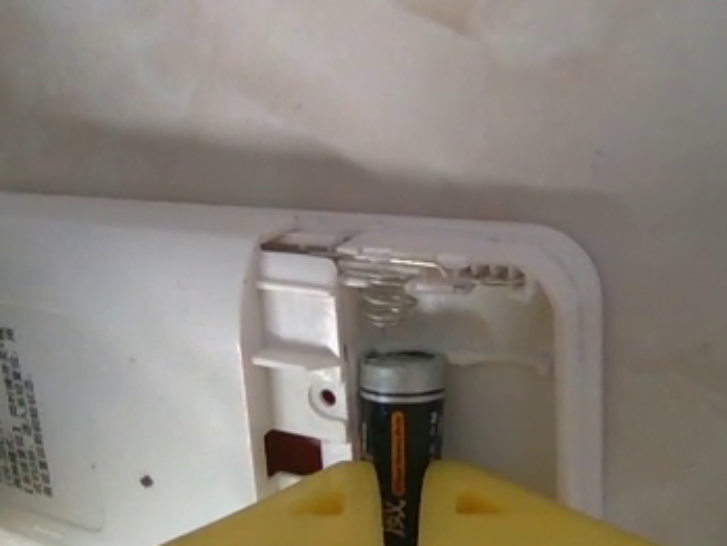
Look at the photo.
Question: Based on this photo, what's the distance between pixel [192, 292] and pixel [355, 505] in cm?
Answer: Around 3.3 cm.

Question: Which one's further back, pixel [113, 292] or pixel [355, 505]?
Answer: Pixel [113, 292] is further away.

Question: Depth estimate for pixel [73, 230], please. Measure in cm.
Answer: Pixel [73, 230] sits about 10.5 cm away.

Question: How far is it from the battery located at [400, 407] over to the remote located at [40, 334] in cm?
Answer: About 5.0 cm.

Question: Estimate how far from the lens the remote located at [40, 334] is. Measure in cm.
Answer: Roughly 11.1 cm from the viewpoint.

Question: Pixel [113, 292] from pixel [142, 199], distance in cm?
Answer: roughly 2.1 cm

